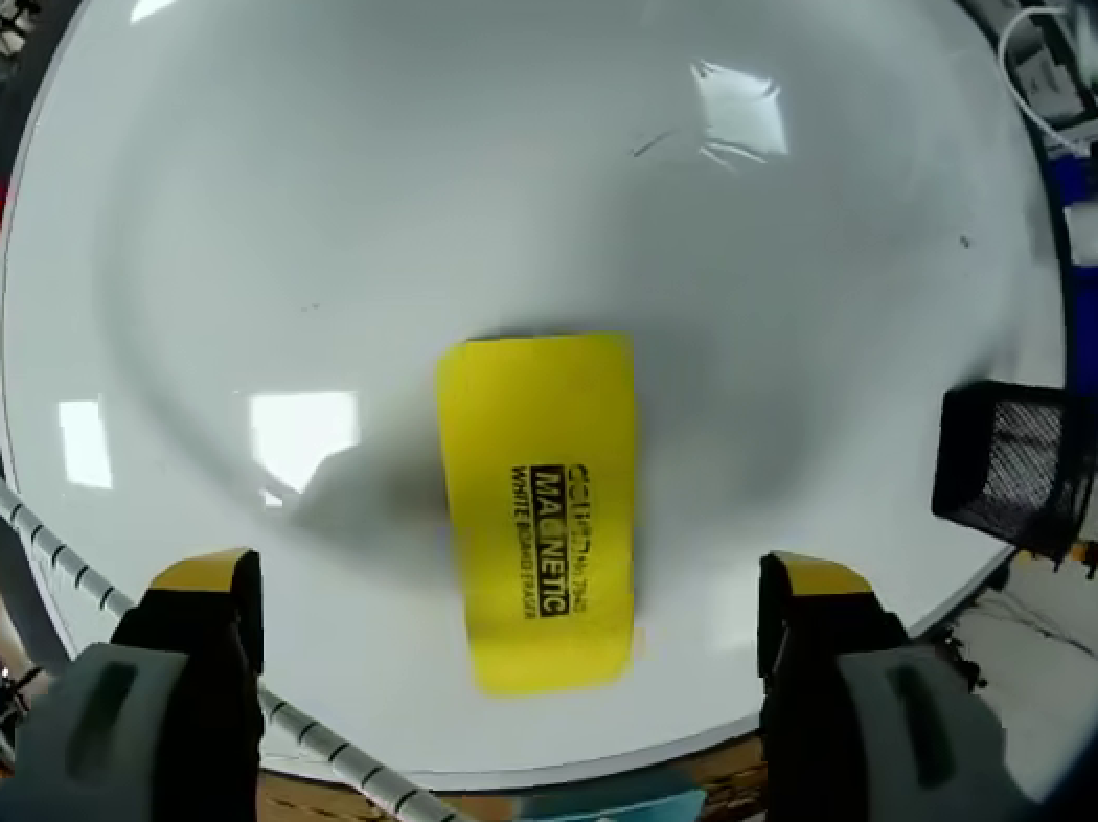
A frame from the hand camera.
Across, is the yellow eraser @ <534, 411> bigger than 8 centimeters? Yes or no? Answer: No
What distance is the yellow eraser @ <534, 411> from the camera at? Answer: Maybe 107 millimeters.
